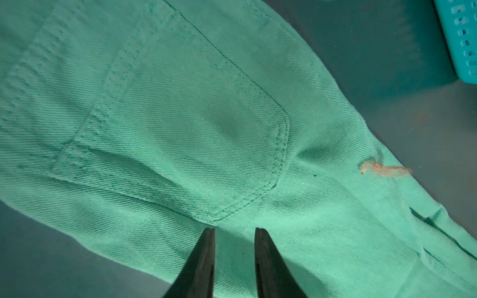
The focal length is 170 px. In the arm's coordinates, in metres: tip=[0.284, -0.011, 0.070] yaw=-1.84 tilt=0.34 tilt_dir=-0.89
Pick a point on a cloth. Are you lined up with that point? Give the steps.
Cloth: at (179, 121)
Where the gripper would land: (225, 199)
Offset right in the image ≈ -0.034 m
Offset up in the image ≈ 0.061 m
Image right, in the arm's axes = (cos(yaw), sin(yaw)) = (cos(-1.84), sin(-1.84)) = (-0.266, -0.964)
Image up, in the arm's axes = (-sin(yaw), cos(yaw)) = (0.964, -0.266)
Move = offset right × image right + offset up × image up = -0.034 × (-0.266, -0.964) + 0.061 × (0.964, -0.266) = (0.068, 0.017) m
Target = tip + move = (0.284, -0.011) + (0.068, 0.017) = (0.352, 0.006) m
Length of the move = √(0.068² + 0.017²) = 0.070 m
Lined up (within 0.02 m)? 0.070 ≥ 0.02, so no
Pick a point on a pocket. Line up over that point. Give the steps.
Pocket: at (179, 142)
Where the gripper would land: (225, 199)
Offset right in the image ≈ -0.034 m
Offset up in the image ≈ 0.047 m
Image right, in the arm's axes = (cos(yaw), sin(yaw)) = (cos(-1.84), sin(-1.84)) = (-0.266, -0.964)
Image up, in the arm's axes = (-sin(yaw), cos(yaw)) = (0.964, -0.266)
Move = offset right × image right + offset up × image up = -0.034 × (-0.266, -0.964) + 0.047 × (0.964, -0.266) = (0.054, 0.020) m
Target = tip + move = (0.284, -0.011) + (0.054, 0.020) = (0.338, 0.009) m
Length of the move = √(0.054² + 0.020²) = 0.058 m
Lined up already (within 0.02 m)? 0.058 ≥ 0.02, so no
